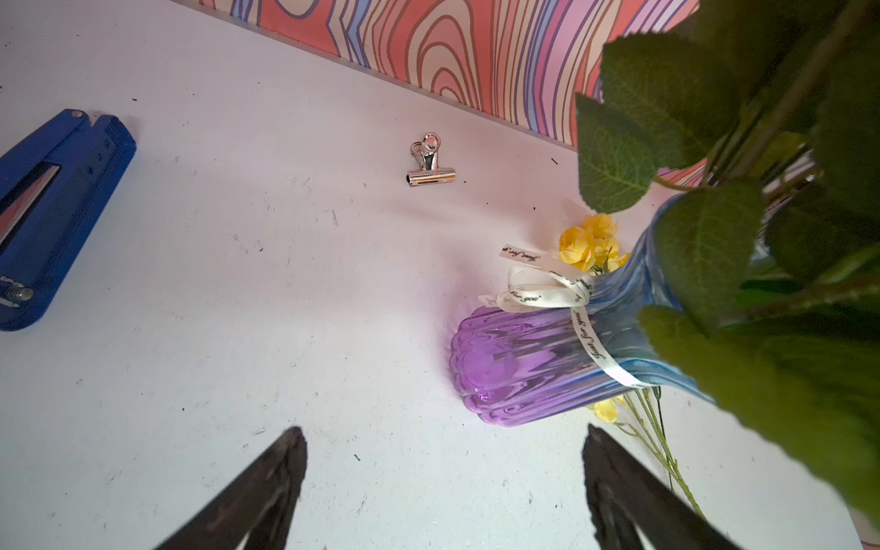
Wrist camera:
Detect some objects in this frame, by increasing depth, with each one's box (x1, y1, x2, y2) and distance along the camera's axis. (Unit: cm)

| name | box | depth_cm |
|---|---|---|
| white ribbon | [480, 245, 651, 388] | 17.4 |
| yellow artificial flower | [587, 396, 626, 423] | 34.3 |
| silver metal binder clip | [407, 132, 456, 187] | 37.4 |
| yellow artificial flower | [559, 226, 596, 271] | 37.8 |

